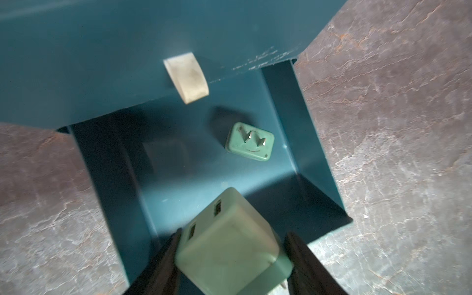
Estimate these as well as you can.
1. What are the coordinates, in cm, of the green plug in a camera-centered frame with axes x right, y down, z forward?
(1.4, -0.3, 14.9)
